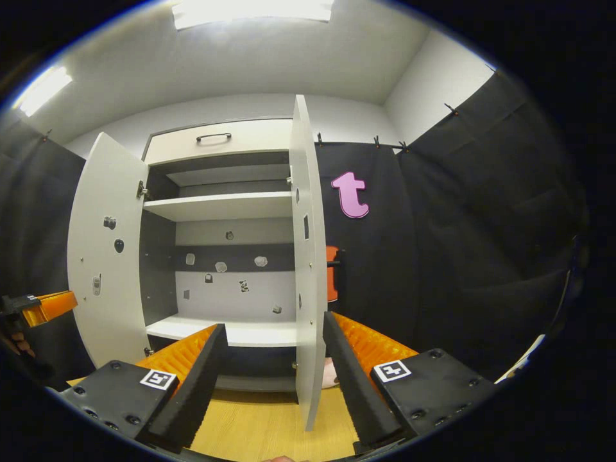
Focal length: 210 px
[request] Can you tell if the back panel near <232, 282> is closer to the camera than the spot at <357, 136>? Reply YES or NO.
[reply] YES
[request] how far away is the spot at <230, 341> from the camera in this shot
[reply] 0.455 m
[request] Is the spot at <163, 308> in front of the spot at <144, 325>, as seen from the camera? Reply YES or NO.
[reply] NO
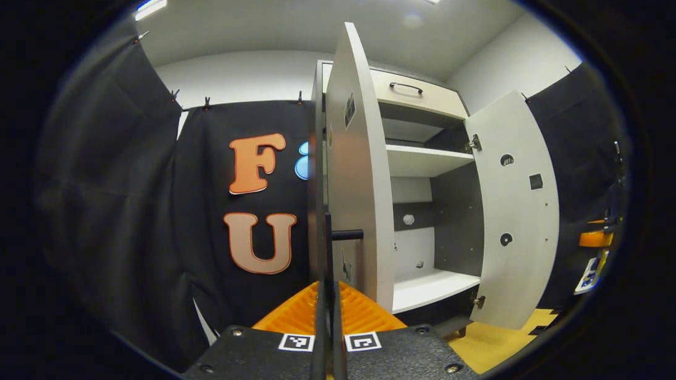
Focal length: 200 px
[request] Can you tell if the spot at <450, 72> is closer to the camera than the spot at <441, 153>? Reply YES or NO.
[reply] NO
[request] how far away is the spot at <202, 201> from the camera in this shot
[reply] 0.734 m
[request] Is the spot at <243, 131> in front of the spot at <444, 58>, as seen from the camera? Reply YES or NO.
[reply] YES
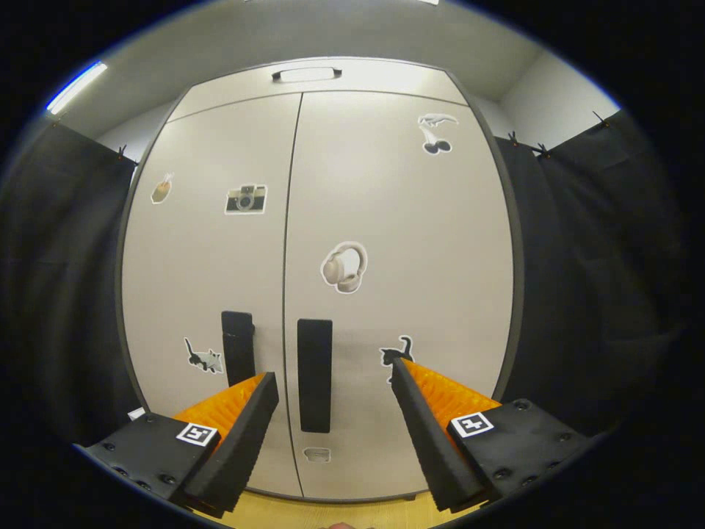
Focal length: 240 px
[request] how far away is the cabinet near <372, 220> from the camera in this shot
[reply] 0.233 m
